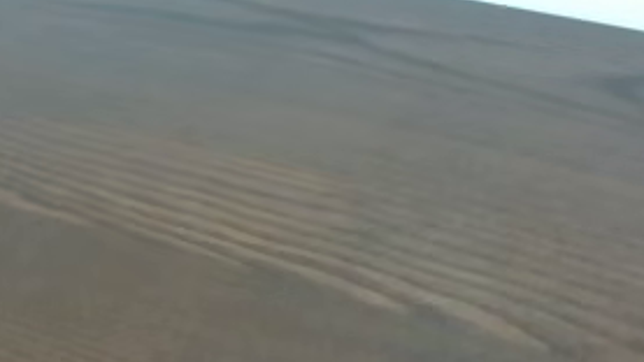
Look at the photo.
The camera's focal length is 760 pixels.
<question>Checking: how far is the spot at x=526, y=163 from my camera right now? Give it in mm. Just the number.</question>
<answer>420</answer>
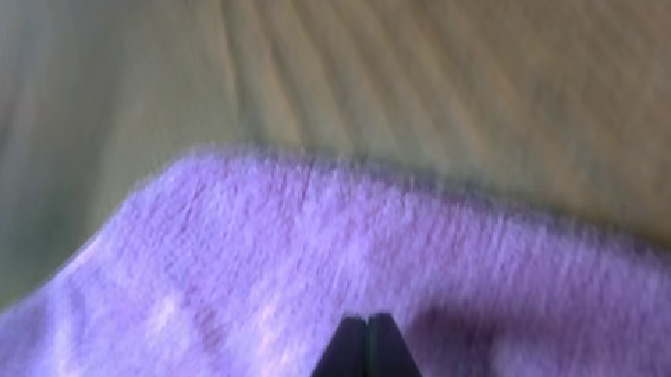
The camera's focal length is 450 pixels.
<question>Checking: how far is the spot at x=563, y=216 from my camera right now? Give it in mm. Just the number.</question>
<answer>98</answer>
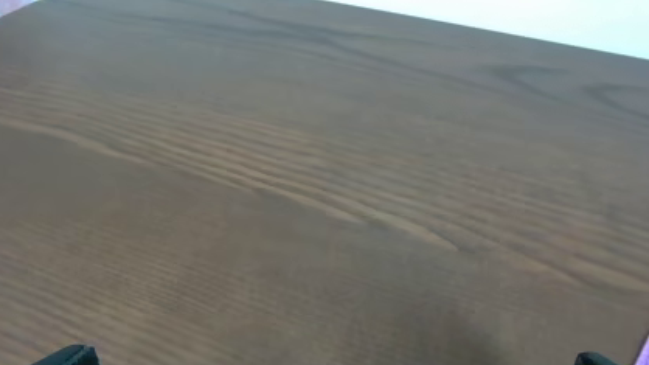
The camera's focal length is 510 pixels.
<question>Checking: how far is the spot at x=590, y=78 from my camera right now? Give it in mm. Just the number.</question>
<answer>494</answer>
